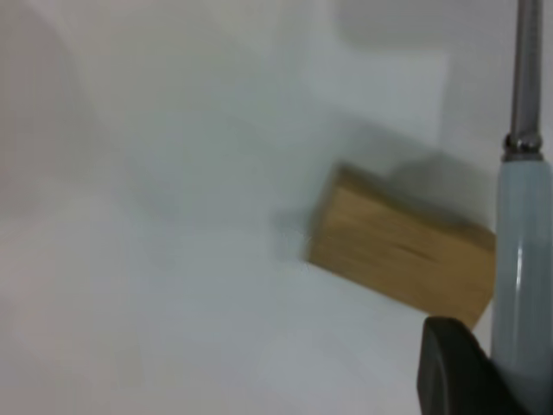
| range offset the surface at (x=295, y=309) behind the surface at (x=547, y=136) | 38 mm |
| Distance (the surface at (x=295, y=309), the surface at (x=315, y=160)) | 74 mm |
| the surface at (x=459, y=192) z-depth | 225 mm |
| the surface at (x=443, y=102) z distance from camera | 217 mm |
| estimated depth of the surface at (x=315, y=160) | 233 mm |
| depth reading for the surface at (x=340, y=259) | 208 mm |
| estimated depth of the surface at (x=458, y=38) | 209 mm |
